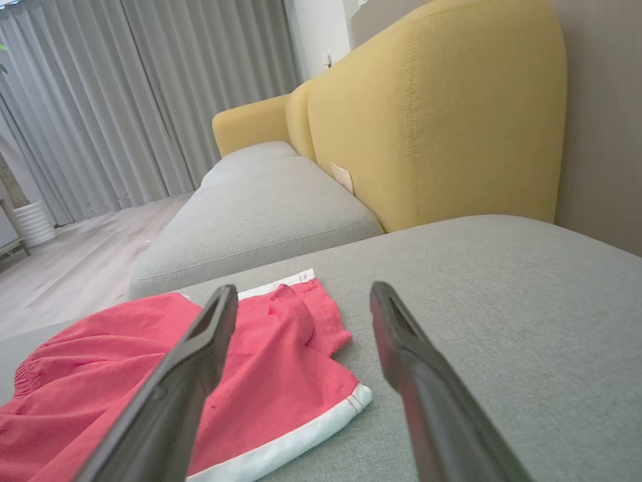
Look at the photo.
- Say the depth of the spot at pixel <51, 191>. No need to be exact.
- around 3417 mm
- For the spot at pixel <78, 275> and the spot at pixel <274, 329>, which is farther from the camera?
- the spot at pixel <78, 275>
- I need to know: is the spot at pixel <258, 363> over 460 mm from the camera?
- nope
